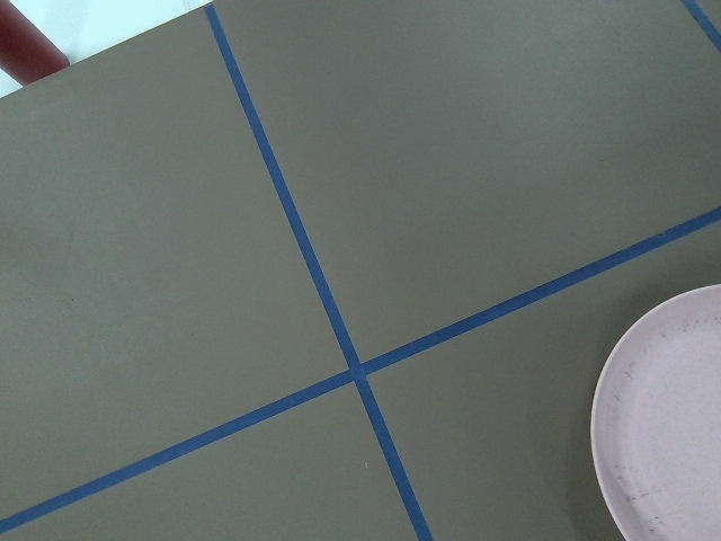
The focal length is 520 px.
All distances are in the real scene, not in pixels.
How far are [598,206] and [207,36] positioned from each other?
388 mm

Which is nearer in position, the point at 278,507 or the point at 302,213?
the point at 278,507

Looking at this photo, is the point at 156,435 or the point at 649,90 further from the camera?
the point at 649,90

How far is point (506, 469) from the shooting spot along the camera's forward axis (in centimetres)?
38.5

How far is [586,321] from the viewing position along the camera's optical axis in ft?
1.333

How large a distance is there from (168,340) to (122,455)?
0.094m

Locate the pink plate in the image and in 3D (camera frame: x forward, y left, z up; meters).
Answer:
(670,417), at (0.383, -0.227, -0.105)

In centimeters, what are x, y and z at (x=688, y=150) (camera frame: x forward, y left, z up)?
(43.3, -27.2, 10.2)

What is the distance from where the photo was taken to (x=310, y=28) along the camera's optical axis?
0.492 metres

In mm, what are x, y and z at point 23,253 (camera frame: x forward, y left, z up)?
(459, 297, 18)

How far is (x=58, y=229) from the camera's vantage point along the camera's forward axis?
0.462 m

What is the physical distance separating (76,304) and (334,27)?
33.9 cm

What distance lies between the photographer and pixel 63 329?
17.28 inches

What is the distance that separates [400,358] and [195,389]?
0.541 ft

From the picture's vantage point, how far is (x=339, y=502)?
388 mm

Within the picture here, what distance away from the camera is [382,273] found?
1.407 feet

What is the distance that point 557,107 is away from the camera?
45.2 cm

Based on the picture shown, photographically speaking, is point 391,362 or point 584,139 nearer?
point 391,362
